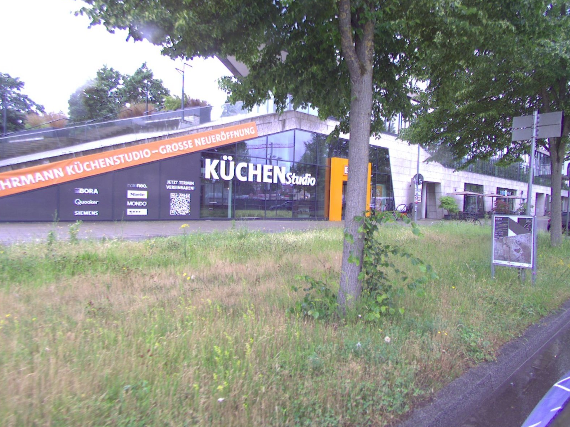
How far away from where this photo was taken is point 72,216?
1428 cm

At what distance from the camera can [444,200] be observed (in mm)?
33177

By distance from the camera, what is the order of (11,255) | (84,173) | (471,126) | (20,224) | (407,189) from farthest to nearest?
(407,189), (84,173), (20,224), (471,126), (11,255)

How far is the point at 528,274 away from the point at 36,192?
15610 mm

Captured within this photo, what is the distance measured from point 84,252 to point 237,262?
8.97 feet

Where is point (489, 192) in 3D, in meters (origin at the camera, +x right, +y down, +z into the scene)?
(24.03, -2.42, 42.44)

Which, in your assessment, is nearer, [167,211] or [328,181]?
[167,211]

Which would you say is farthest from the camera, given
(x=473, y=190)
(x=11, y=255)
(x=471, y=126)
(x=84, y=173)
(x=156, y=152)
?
(x=473, y=190)

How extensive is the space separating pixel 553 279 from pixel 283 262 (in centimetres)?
499

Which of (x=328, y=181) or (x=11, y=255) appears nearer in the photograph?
(x=11, y=255)

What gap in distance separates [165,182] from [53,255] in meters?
11.3

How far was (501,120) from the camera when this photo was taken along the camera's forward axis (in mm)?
12392

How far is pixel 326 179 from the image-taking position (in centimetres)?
2371

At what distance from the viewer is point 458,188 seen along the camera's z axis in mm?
36789

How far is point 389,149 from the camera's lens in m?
28.0

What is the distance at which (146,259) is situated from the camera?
20.7ft

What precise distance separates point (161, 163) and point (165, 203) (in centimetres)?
180

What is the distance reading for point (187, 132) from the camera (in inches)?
671

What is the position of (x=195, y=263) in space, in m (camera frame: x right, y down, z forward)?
(-1.57, 0.86, 6.27)

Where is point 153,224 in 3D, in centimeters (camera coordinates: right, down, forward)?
(-535, 44, 1447)

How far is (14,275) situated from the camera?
502 centimetres

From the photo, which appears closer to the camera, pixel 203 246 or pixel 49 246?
pixel 49 246

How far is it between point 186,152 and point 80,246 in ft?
35.1
